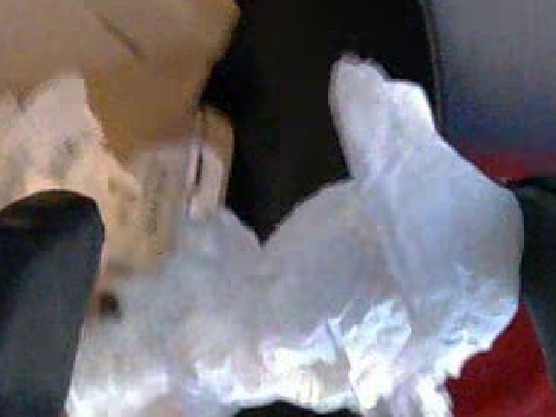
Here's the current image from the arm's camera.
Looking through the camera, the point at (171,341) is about 0.125 meters away.
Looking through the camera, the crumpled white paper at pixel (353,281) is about 0.103 meters away.
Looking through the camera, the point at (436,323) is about 0.098 meters away.
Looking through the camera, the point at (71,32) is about 0.322 meters away.
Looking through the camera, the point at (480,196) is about 0.097 meters away.
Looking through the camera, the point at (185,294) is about 0.126 meters away.
